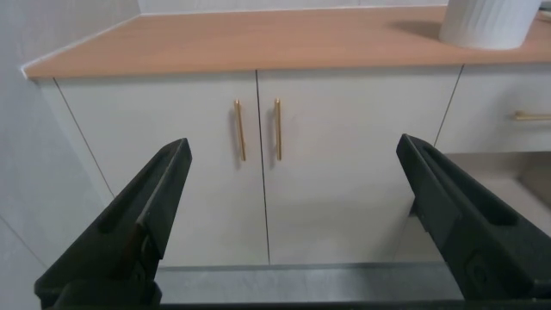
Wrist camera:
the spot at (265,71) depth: 21 inches
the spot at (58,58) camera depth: 23 inches
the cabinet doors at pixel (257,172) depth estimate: 27 inches
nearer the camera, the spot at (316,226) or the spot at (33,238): the spot at (33,238)
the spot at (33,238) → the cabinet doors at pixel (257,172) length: 19 inches
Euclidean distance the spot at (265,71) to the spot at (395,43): 12 inches
